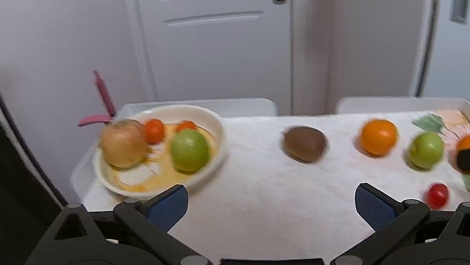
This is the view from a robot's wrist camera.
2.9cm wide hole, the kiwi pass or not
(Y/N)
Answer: N
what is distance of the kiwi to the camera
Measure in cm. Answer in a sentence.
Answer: The distance from the camera to the kiwi is 34.8cm.
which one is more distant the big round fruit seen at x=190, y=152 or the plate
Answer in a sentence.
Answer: In terms of distance to the camera, between the big round fruit seen at x=190, y=152 and the plate the larger belongs to the plate.
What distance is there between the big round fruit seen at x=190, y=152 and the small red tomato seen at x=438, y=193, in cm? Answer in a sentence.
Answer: The big round fruit seen at x=190, y=152 and the small red tomato seen at x=438, y=193 sit about 30.9cm from each other.
